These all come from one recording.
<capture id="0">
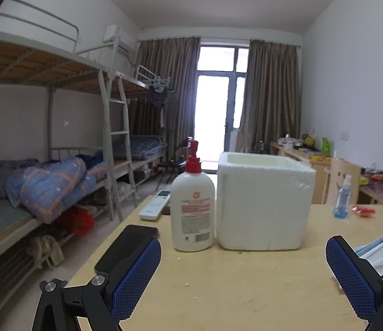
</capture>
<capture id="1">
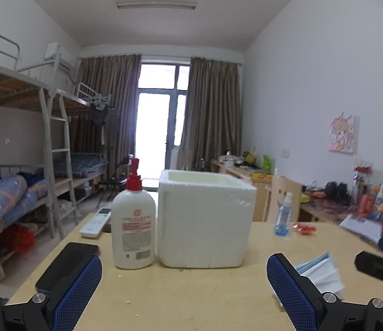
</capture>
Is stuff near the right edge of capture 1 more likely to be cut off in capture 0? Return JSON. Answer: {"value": "yes"}
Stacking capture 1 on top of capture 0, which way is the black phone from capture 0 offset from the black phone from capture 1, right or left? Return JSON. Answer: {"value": "right"}
